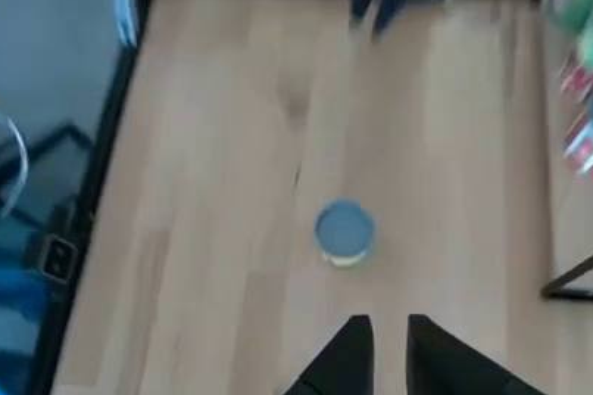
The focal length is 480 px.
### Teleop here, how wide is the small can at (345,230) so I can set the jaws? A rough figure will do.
It's about 7 centimeters across.

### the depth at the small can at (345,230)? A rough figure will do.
Its depth is about 51 centimeters.

